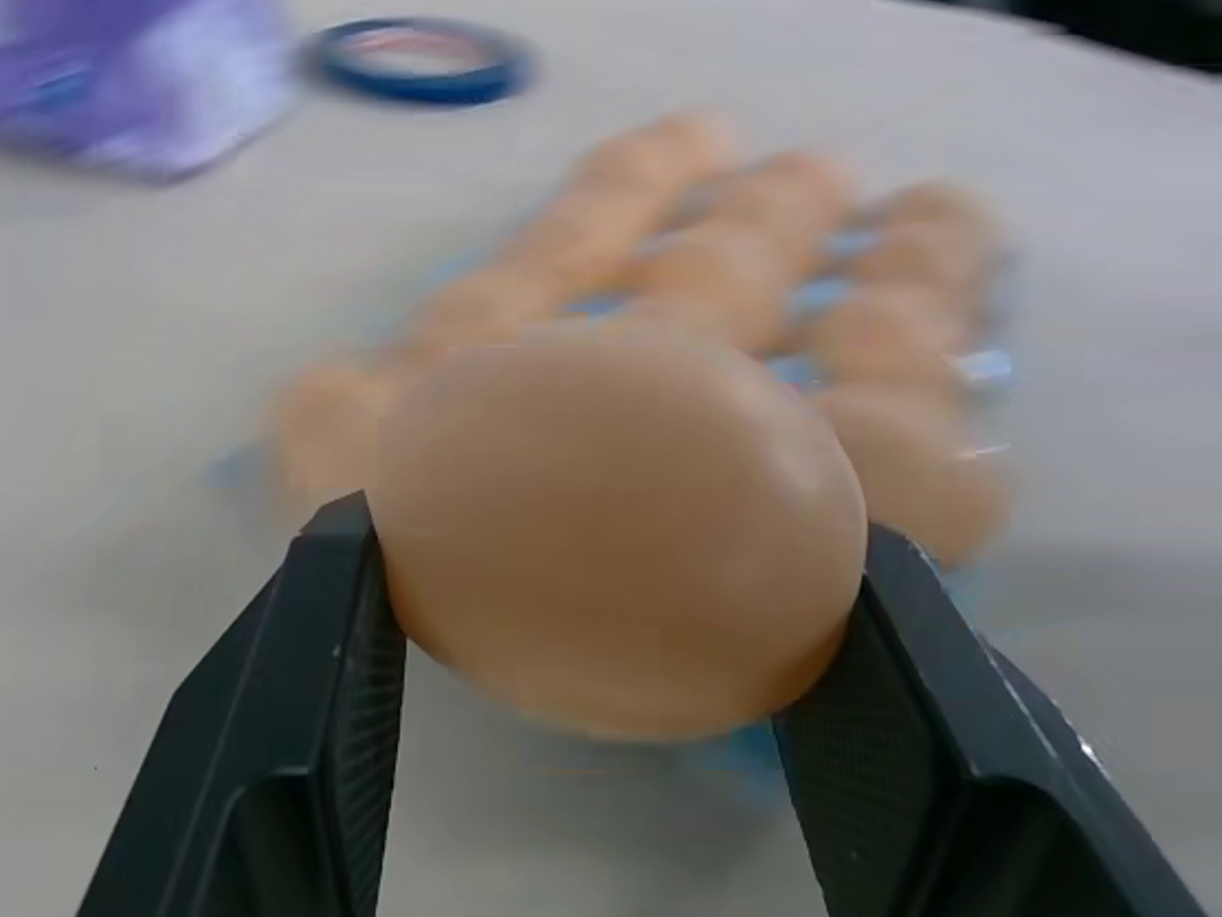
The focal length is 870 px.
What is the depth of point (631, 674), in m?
0.073
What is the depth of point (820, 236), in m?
0.286
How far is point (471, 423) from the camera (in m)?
0.077
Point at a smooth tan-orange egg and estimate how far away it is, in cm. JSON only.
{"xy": [618, 517], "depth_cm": 7.3}
